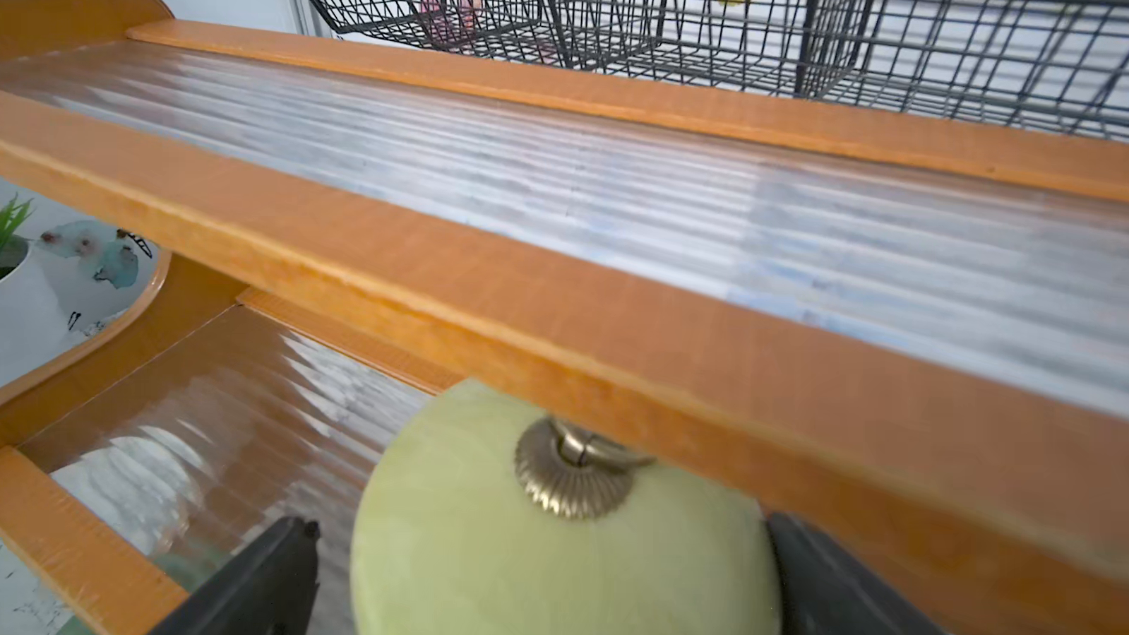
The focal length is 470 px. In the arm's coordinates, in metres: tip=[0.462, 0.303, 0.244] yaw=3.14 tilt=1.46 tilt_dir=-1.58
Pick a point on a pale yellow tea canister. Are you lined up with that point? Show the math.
Pale yellow tea canister: at (551, 588)
Where the gripper would land if it went straight down: (530, 545)
Error right in the image ≈ 0.003 m
Error up in the image ≈ -0.016 m
Image right, in the arm's axes = (cos(yaw), sin(yaw)) = (cos(3.14), sin(3.14)) = (-1.000, 0.002)
Image up, in the arm's axes = (-sin(yaw), cos(yaw)) = (-0.002, -1.000)
Move = error right * image right + error up * image up = 0.003 * (-1.000, 0.002) + (-0.016) * (-0.002, -1.000) = (-0.003, 0.016) m
Goal = tip + move = (0.462, 0.303) + (-0.003, 0.016) = (0.459, 0.319) m
Distance to move = sqrt((-0.003)^2 + 0.016^2) = 0.016 m
Lined up (within 0.02 m)? 0.016 < 0.02, so yes
